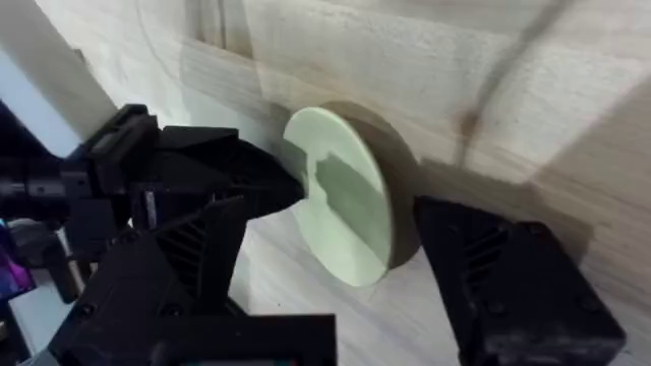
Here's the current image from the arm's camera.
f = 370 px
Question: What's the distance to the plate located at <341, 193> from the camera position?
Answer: about 9.0 in

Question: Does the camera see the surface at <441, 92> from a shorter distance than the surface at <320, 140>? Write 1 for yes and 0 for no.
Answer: 1

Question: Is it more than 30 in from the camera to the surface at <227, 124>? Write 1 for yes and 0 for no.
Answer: 0

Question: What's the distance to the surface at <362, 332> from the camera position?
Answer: about 11.2 in

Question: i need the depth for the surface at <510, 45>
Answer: about 5.9 in

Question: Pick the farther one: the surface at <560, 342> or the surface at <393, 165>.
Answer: the surface at <393, 165>

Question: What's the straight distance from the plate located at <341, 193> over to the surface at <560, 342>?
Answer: about 5.7 in

